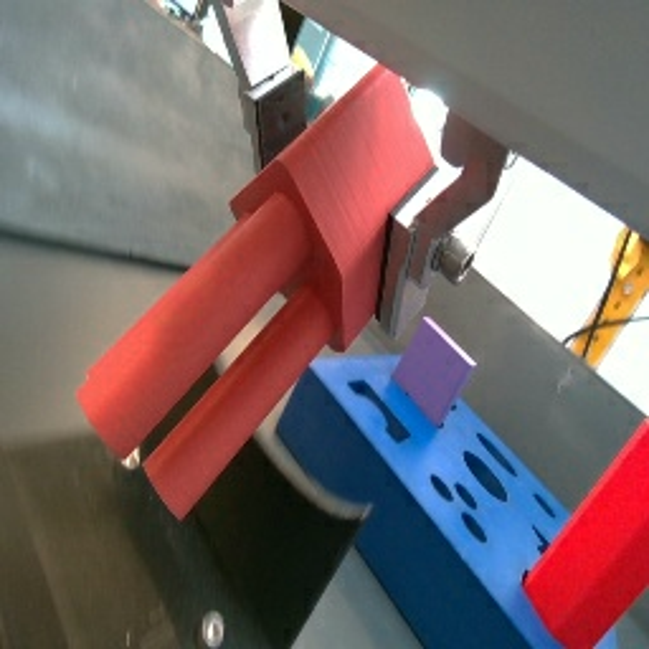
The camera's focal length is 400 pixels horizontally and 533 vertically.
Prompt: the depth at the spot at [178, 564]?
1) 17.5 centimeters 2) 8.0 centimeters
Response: 1) 17.5 centimeters

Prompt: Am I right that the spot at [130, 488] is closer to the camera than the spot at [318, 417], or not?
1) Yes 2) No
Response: 1) Yes

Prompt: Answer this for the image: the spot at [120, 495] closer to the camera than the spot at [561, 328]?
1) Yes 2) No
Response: 1) Yes

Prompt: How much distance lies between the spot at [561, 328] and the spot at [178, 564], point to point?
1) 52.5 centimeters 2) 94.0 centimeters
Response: 2) 94.0 centimeters

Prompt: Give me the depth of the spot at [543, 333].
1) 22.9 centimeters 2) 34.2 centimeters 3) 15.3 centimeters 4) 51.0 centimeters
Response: 4) 51.0 centimeters

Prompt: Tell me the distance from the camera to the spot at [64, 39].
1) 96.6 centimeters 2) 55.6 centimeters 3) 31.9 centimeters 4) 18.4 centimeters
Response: 3) 31.9 centimeters

